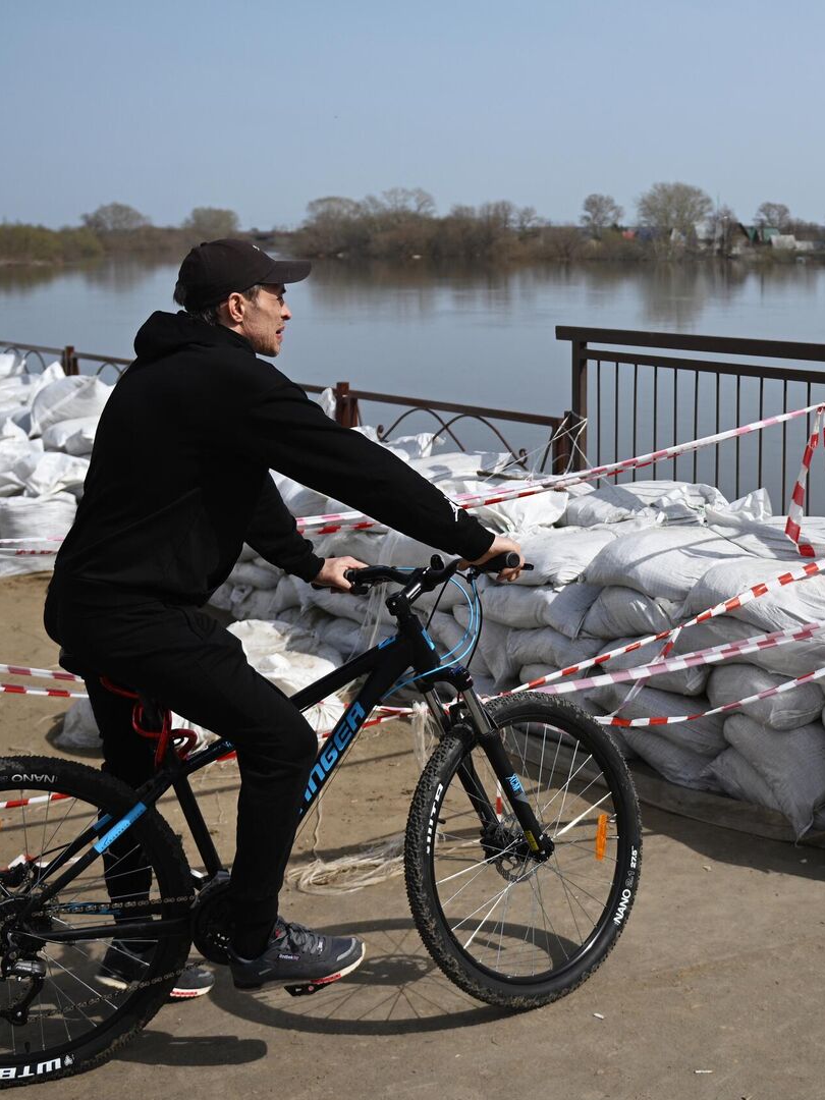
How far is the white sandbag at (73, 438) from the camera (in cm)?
936.7
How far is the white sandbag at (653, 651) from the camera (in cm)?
461.3
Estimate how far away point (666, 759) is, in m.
4.656
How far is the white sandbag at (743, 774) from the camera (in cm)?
446.1
